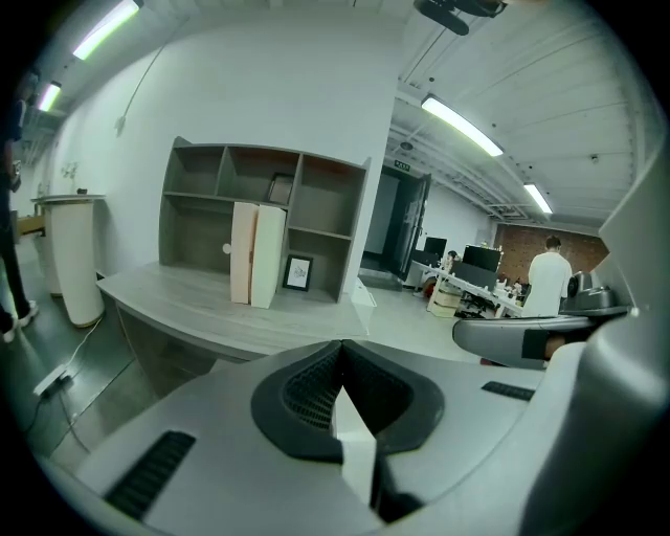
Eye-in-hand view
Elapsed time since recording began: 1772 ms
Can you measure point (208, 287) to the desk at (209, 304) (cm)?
13.2 cm
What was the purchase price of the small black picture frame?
The photo cannot show this.
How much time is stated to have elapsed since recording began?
1772 ms
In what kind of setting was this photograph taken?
It was taken indoors, in what appears to be an office or workshop space with white walls.
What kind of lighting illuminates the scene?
Bright ceiling-mounted strip lights.
